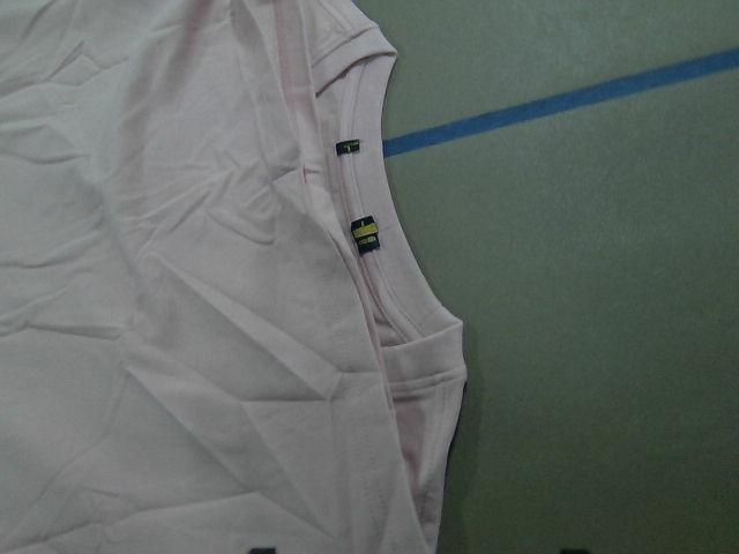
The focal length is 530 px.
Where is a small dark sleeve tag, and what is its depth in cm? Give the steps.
Pixel: (365, 231)
Edges: (360, 220), (372, 250)
Size in the image = sqrt((372 - 360)**2 + (250 - 220)**2) = 32 px
Real size ~ 1.7 cm
Distance from the camera = focal length * real size / size in the image = 530 * 1.7 / 32 = 28.2 cm
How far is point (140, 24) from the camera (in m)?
0.353
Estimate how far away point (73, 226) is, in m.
0.313
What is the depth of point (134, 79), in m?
0.336
